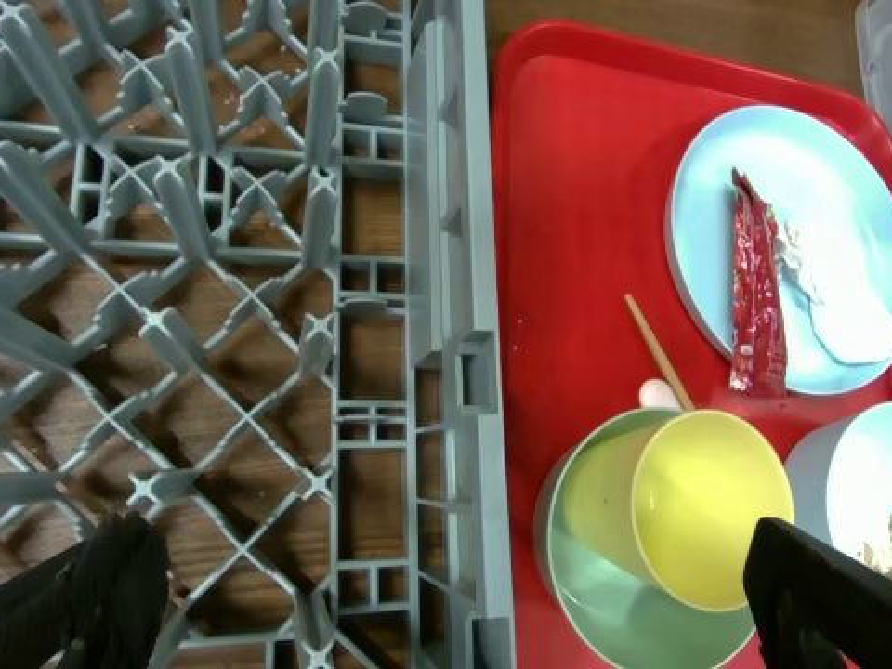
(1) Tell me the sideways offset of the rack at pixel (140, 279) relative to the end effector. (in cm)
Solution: 13.1cm to the left
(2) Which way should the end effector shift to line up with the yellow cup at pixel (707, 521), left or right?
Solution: right
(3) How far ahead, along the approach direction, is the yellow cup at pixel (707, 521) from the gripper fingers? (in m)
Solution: 0.121m
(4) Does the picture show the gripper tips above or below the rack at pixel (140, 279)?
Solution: below
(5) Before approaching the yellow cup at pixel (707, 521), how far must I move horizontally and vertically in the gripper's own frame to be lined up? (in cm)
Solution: 10.5cm to the right and 10.7cm down
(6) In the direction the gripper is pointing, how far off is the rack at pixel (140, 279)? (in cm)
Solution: 16.3cm
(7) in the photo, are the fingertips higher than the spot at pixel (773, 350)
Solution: no
